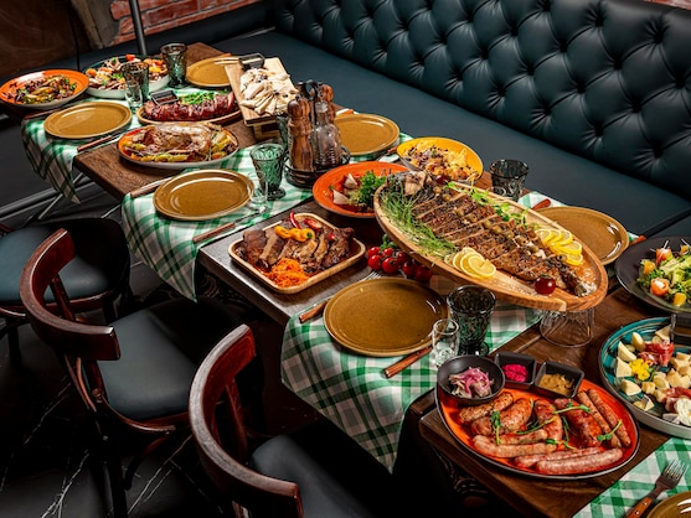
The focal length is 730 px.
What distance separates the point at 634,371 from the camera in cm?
151

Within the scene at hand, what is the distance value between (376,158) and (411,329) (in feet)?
2.88

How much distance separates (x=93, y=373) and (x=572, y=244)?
122cm

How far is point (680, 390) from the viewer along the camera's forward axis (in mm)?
1456

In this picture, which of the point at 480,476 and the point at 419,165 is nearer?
the point at 480,476

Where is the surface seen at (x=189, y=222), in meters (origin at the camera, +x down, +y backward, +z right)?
(-0.11, -2.11, -0.45)

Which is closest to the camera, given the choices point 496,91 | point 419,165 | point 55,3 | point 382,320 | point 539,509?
point 539,509

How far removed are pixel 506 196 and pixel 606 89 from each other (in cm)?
103

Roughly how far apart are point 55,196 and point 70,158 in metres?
1.35

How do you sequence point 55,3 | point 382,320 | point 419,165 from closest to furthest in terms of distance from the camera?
point 382,320 → point 419,165 → point 55,3

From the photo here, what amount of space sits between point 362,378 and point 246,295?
1.43 ft

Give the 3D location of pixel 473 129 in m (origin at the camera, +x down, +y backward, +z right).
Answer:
(-0.55, -3.12, 0.54)

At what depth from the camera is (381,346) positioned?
164 cm

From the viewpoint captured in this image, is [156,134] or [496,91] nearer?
[156,134]

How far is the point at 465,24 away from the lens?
3.23 meters

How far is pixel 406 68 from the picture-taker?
3.51m

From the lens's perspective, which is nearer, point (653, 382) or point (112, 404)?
point (653, 382)

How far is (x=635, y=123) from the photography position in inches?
108

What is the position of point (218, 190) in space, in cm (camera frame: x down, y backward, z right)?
(-21, -226, -39)

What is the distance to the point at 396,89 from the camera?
3.48 m

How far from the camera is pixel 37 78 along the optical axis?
2991 mm

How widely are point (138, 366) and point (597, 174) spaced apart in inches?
72.0

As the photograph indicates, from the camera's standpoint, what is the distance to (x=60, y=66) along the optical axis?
3.87 meters
